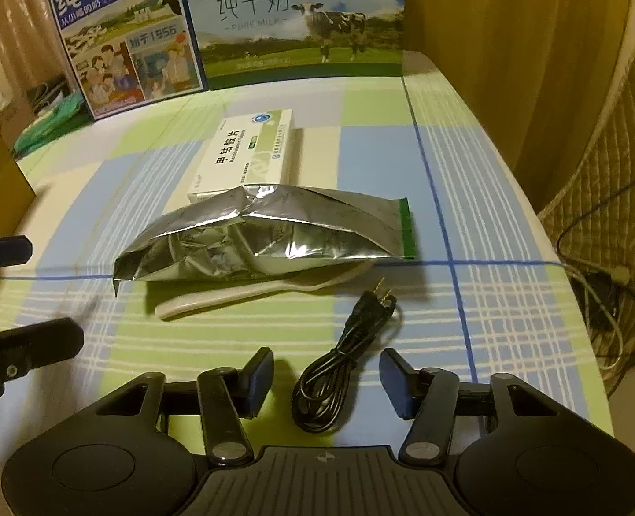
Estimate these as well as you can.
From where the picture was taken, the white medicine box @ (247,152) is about 25.4 centimetres away.
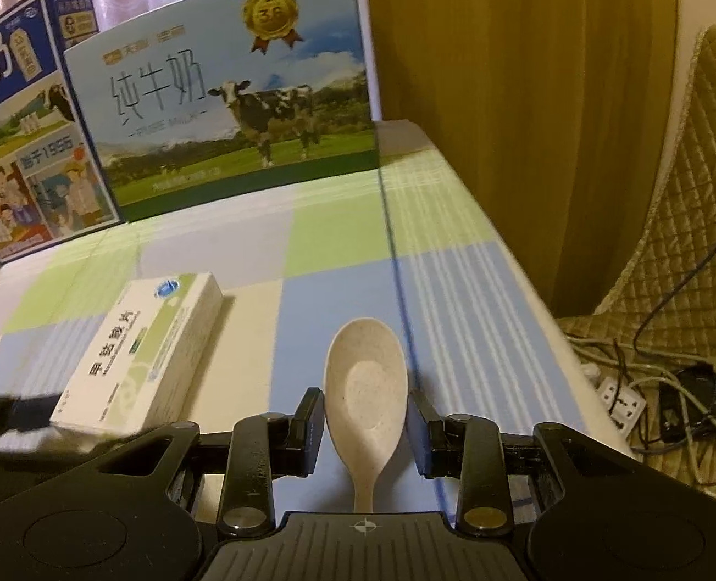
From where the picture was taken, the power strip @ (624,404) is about 46.5 centimetres away.
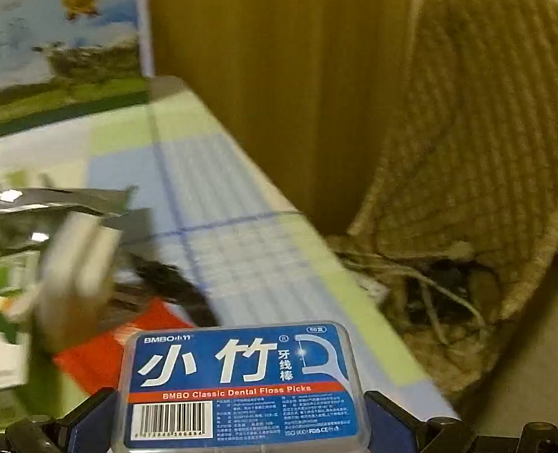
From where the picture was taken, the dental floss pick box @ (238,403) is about 11.5 centimetres away.
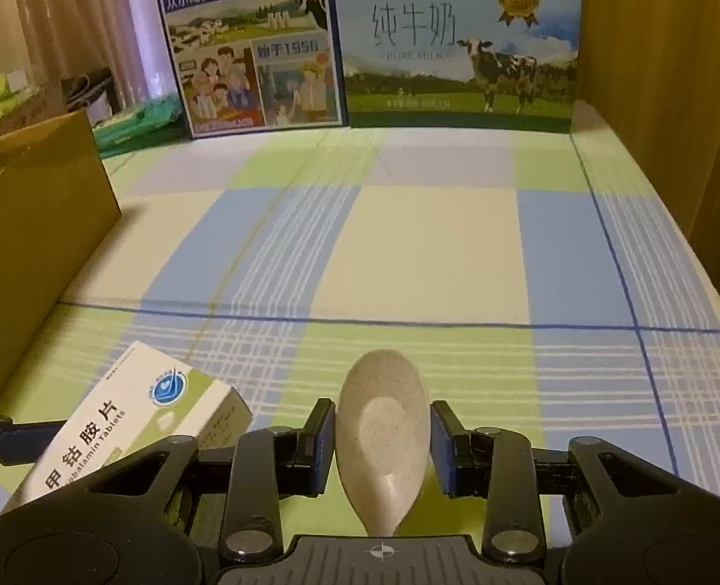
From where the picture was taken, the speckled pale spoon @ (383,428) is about 13.7 centimetres away.
